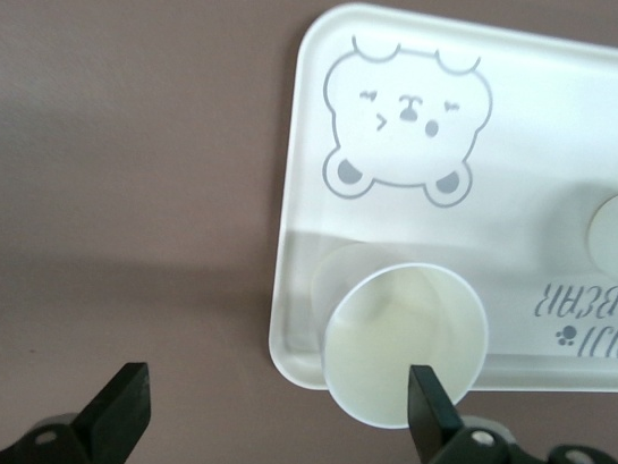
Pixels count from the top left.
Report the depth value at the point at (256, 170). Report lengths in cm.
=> ~24.9 cm.
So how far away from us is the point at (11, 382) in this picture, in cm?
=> ~25.0 cm.
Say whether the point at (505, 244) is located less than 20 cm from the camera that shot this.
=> No.
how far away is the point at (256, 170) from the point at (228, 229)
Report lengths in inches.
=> ~1.5 in.
